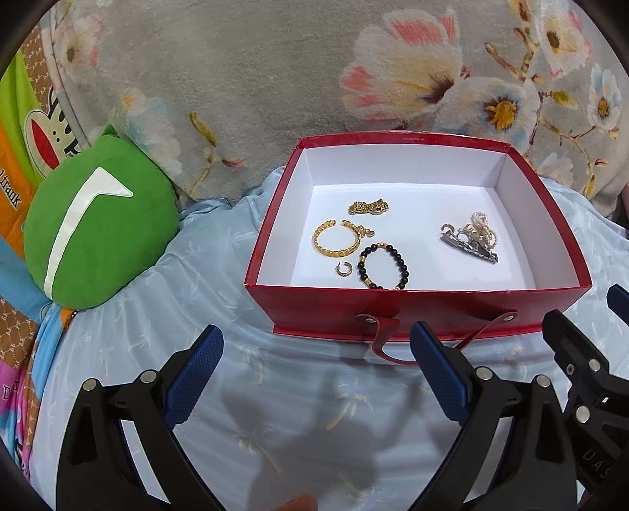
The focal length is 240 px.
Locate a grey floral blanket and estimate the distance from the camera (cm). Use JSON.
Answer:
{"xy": [275, 70], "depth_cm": 25.1}

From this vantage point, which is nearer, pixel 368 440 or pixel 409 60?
pixel 368 440

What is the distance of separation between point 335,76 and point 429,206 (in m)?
0.23

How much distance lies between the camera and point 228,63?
23.5 centimetres

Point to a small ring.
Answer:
(343, 269)

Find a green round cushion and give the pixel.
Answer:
(98, 224)

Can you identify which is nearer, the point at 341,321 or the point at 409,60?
the point at 341,321

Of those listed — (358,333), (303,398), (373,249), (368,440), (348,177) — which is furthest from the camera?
(348,177)

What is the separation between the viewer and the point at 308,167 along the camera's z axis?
0.35m

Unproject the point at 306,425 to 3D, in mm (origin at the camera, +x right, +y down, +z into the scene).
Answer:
(-7, 146, 170)

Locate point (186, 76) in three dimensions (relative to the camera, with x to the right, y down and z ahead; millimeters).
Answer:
(-183, -255, 238)

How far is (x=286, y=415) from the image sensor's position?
7.02 inches

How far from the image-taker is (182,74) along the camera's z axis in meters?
0.23

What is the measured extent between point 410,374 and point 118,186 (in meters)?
0.49

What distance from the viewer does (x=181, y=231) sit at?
1.330 feet

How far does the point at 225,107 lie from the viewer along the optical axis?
11.41 inches

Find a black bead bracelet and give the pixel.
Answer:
[383, 266]

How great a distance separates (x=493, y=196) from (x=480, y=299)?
10.47 inches

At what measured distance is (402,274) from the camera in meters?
0.26

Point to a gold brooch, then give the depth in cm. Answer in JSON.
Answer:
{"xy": [367, 207], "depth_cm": 32.4}

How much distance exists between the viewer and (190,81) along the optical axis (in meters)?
0.24

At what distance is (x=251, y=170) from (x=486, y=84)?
0.41 m

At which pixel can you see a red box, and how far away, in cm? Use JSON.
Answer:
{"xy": [393, 308], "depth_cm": 16.9}
